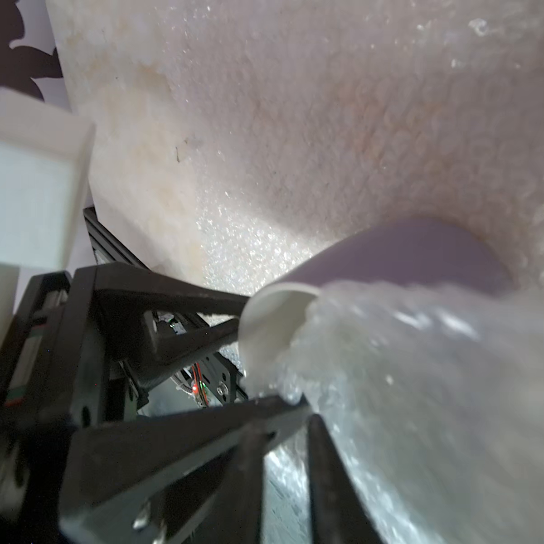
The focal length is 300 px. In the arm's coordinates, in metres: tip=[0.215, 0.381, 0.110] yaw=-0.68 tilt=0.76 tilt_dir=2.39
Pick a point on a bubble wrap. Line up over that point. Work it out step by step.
Bubble wrap: pixel (536, 121)
Where the gripper would land: (418, 306)
Gap right in the picture ~ 0.028 m
Gap up in the picture ~ 0.083 m
Picture right, in the arm's axes = (cos(yaw), sin(yaw)) = (cos(-0.68), sin(-0.68)) = (0.778, -0.629)
Picture up, in the arm's axes = (-sin(yaw), cos(yaw)) = (0.629, 0.778)
Move = gap right * picture right + gap up * picture up = 0.028 * (0.778, -0.629) + 0.083 * (0.629, 0.778) = (0.074, 0.047) m
Goal = tip + move = (0.215, 0.381) + (0.074, 0.047) = (0.289, 0.428) m
Length of the move = sqrt(0.074**2 + 0.047**2) = 0.088 m
Lined up before moving (within 0.02 m)? 0.088 >= 0.02, so no
